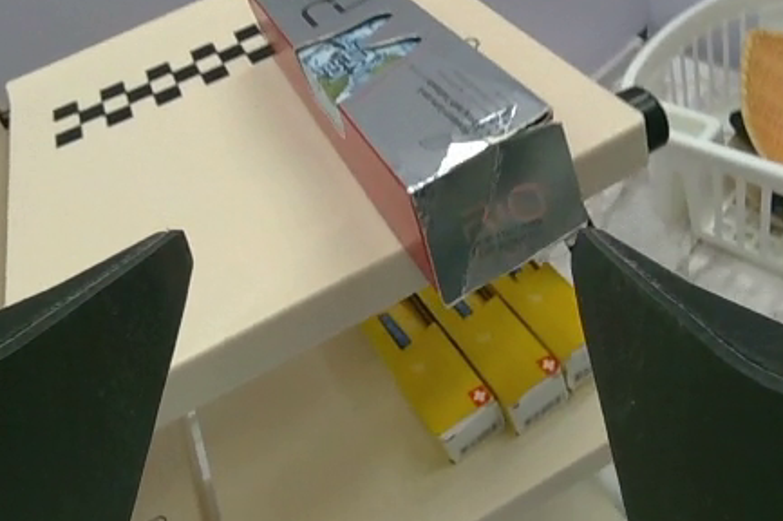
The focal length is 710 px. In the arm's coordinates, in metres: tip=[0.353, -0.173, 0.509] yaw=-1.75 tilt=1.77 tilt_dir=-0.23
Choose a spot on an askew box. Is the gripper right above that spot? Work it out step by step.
Askew box: pixel (456, 151)
Spot straight below the gripper: (434, 402)
Error right in the picture ≈ 0.018 m
Error up in the picture ≈ 0.041 m
Picture right, in the arm's axes = (cos(yaw), sin(yaw)) = (cos(-1.75), sin(-1.75)) = (-0.178, -0.984)
Picture up, in the arm's axes = (-sin(yaw), cos(yaw)) = (0.984, -0.178)
Move = error right * picture right + error up * picture up = 0.018 * (-0.178, -0.984) + 0.041 * (0.984, -0.178) = (0.037, -0.025) m
Goal = tip + move = (0.353, -0.173) + (0.037, -0.025) = (0.390, -0.198) m
Distance to move = sqrt(0.037^2 + (-0.025)^2) = 0.045 m
Lined up (within 0.02 m)? 0.045 >= 0.02, so no
